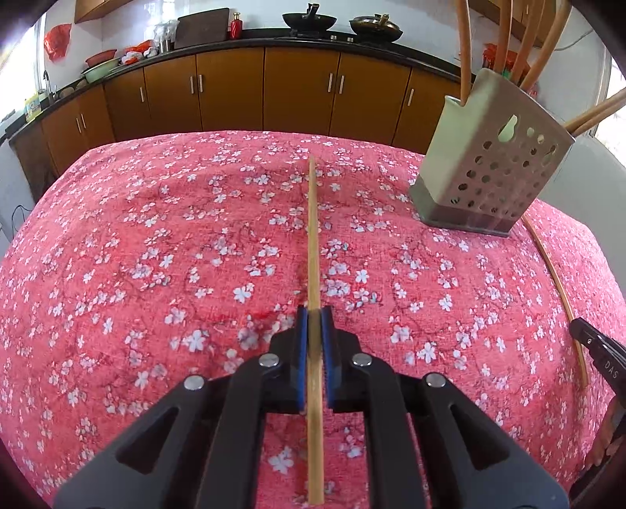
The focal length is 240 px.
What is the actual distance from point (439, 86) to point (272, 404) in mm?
1457

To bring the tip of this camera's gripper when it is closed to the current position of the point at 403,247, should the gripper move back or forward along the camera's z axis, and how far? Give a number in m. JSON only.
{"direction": "forward", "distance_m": 0.036}

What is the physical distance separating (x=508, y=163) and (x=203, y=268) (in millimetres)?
237

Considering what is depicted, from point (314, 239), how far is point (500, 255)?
0.178 meters

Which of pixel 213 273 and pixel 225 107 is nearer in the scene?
pixel 213 273

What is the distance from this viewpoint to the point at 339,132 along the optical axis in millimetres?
1211

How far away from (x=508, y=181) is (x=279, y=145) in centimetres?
23.4

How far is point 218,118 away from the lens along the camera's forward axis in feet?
3.693

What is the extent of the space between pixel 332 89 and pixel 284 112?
28.5 centimetres

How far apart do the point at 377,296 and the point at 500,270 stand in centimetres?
13.0

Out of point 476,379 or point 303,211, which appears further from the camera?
point 303,211

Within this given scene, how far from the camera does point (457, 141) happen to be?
0.137 m

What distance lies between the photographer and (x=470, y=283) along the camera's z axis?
151mm

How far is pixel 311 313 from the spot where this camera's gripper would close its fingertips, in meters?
0.019

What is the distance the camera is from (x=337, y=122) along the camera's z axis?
3.828ft

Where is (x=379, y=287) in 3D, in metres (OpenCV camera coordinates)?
(0.041, 0.020, 0.143)

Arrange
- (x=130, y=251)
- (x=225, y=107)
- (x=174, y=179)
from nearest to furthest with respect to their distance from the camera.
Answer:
(x=130, y=251) → (x=174, y=179) → (x=225, y=107)

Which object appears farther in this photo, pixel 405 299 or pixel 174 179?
pixel 174 179

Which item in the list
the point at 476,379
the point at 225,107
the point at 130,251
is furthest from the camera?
the point at 225,107

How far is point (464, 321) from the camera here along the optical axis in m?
0.131

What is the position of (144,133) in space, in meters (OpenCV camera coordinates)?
(-1.085, -0.792, 1.133)

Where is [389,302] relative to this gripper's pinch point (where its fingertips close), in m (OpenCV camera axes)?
(0.047, -0.007, 0.006)

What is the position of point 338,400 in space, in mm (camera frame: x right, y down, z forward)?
(8, 43, 62)

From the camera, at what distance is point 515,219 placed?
0.597 feet

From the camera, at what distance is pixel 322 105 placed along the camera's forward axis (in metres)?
1.087

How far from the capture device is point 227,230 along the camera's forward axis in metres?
0.158

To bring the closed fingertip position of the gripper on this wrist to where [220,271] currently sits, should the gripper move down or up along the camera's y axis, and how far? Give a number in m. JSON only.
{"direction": "up", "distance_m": 0.025}
